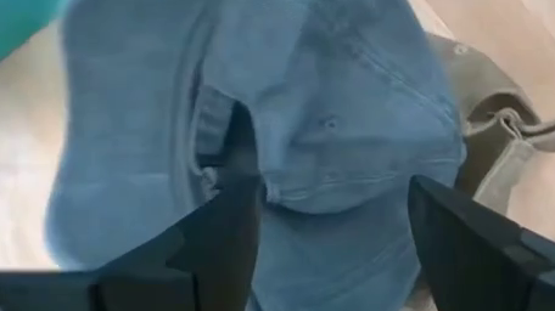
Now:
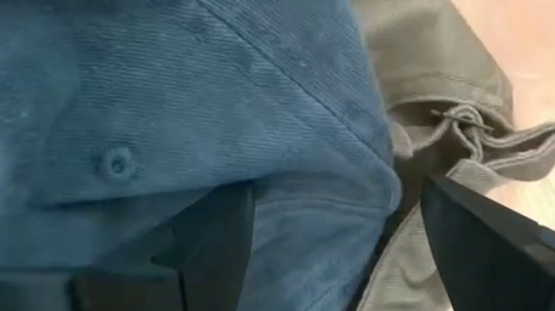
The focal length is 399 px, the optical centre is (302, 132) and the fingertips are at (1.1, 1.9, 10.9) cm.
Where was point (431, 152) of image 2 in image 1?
[488, 134]
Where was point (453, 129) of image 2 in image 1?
[500, 122]
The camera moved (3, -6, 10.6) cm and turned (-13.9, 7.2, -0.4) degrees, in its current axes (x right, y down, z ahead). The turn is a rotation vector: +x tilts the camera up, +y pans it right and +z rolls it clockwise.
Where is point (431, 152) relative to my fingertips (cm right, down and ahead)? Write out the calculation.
Match in image 1: (488, 134)
Lens distortion: small
With the camera's turn undone = (488, 134) rotated by (13.9, -7.2, 0.4) degrees = (434, 39)
Shift in y = 39 − 152 = -113 px
Pixels from centre = 39 − 132 = -93 px
Depth = (focal length × move down − pixels from centre × move ahead) ÷ shift = (399 × (-6) − (-93) × 10.6) ÷ (-113) = (-2394 − (-985.8)) ÷ (-113) = -1408.2 ÷ (-113) = 12.5 cm
Right of the camera = (x − centre x) × depth ÷ focal length = (431 − 302) × 12.5 ÷ 399 = 4.0 cm
Down from the camera = (y − centre y) × depth ÷ focal length = (152 − 132) × 12.5 ÷ 399 = 0.6 cm
Offset = (right, down, depth) − fingertips = (4.0, 0.6, 12.5) − (1.1, 1.9, 10.9) = (2.9, -1.3, 1.6) cm
Is that point where the fingertips would close? no
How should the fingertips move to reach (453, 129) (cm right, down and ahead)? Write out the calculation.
Match in image 1: (500, 122)
Lens distortion: small
With the camera's turn undone = (500, 122) rotated by (13.9, -7.2, 0.4) degrees = (447, 27)
Shift in y = 27 − 129 = -102 px
Pixels from centre = 27 − 132 = -105 px
Depth = (focal length × move down − pixels from centre × move ahead) ÷ shift = (399 × (-6) − (-105) × 10.6) ÷ (-102) = (-2394 − (-1113)) ÷ (-102) = -1281 ÷ (-102) = 12.6 cm
Right of the camera = (x − centre x) × depth ÷ focal length = (453 − 302) × 12.6 ÷ 399 = 4.8 cm
Down from the camera = (y − centre y) × depth ÷ focal length = (129 − 132) × 12.6 ÷ 399 = -0.1 cm
Offset = (right, down, depth) − fingertips = (4.8, -0.1, 12.6) − (1.1, 1.9, 10.9) = (3.7, -2.0, 1.7) cm
Is that point where the fingertips would close? no
